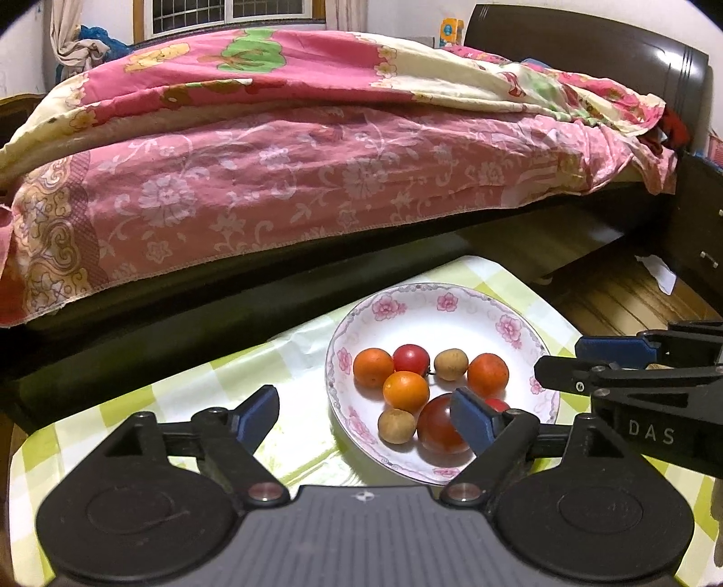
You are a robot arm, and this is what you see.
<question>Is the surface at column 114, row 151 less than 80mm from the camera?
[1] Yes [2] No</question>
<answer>2</answer>
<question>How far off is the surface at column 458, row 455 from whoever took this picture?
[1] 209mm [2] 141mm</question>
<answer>1</answer>
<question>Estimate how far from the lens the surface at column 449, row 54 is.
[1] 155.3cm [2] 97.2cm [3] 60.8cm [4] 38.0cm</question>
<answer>4</answer>
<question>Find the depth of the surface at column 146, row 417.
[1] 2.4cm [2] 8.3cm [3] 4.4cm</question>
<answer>2</answer>
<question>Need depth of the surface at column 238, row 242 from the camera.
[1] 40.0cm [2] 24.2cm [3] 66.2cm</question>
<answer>2</answer>
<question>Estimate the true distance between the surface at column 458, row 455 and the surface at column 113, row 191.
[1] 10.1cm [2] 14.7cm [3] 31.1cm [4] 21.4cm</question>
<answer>3</answer>
